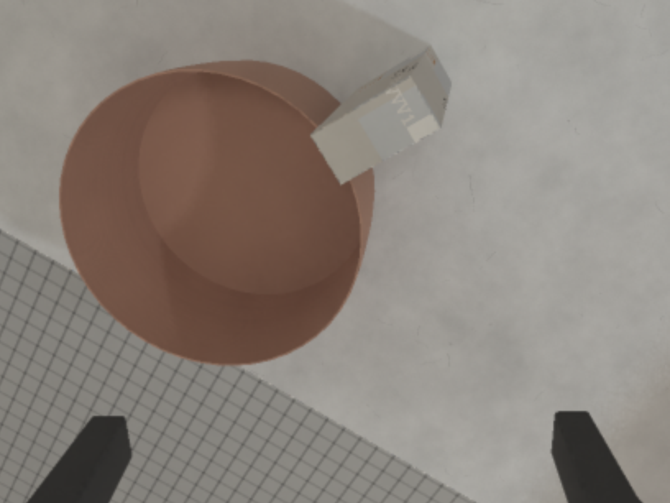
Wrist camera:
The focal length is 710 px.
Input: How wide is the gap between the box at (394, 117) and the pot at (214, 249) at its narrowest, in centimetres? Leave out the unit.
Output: 1
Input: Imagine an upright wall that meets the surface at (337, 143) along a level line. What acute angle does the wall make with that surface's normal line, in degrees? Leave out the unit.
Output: 0
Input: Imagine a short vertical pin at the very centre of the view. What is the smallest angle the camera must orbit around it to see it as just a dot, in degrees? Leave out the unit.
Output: 24
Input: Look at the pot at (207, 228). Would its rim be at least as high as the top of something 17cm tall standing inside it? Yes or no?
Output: No.
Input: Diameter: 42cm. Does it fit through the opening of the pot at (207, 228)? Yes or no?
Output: No.
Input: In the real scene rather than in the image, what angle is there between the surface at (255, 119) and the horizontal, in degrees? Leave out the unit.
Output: 0
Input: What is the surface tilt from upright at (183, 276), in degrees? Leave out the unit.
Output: 6
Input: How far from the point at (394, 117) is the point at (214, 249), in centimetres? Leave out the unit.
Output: 30
